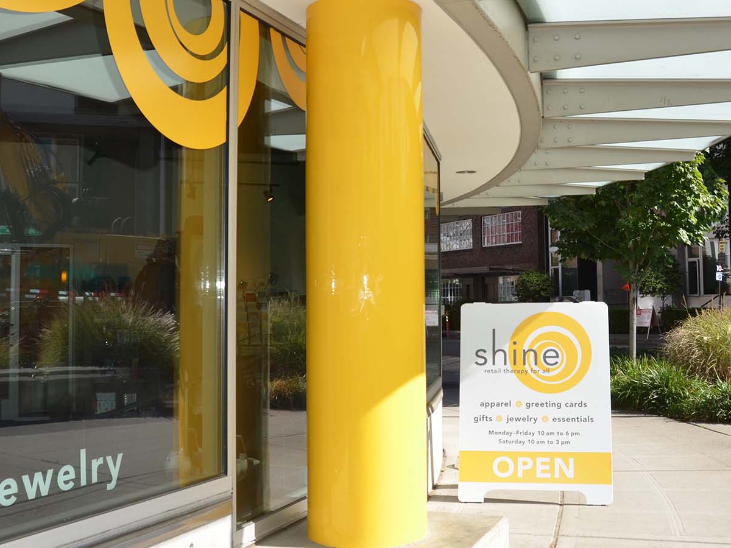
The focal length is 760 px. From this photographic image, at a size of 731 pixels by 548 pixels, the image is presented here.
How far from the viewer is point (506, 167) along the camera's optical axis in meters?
8.93

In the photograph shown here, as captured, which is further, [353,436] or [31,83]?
[353,436]

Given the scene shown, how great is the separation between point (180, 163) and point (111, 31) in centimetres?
65

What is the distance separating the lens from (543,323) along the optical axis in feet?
19.7

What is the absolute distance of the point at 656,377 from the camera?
1153cm

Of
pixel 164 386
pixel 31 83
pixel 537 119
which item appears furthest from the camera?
pixel 537 119

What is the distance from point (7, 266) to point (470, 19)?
264 cm

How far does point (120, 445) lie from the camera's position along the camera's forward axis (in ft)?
10.4

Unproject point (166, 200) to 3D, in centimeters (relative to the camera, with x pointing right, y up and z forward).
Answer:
(-91, 34, 350)

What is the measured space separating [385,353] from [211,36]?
1761 millimetres

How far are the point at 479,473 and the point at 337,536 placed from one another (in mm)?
2425

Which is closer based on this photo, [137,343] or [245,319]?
[137,343]

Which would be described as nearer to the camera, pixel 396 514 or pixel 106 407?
pixel 106 407

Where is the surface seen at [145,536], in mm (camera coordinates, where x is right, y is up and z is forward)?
(-896, -1071, 3132)

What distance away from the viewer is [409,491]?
12.6 ft

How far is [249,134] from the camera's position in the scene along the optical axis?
4051mm

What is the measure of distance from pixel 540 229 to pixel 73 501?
129 feet

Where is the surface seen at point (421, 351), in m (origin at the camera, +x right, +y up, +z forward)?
(0.29, -0.41, 3.98)

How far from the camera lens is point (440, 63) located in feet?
16.3

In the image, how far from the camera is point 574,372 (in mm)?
5989

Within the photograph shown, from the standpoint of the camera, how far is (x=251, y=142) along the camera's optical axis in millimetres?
4079

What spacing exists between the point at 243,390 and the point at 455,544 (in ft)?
4.42

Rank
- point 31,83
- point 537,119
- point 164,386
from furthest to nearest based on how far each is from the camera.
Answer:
point 537,119, point 164,386, point 31,83
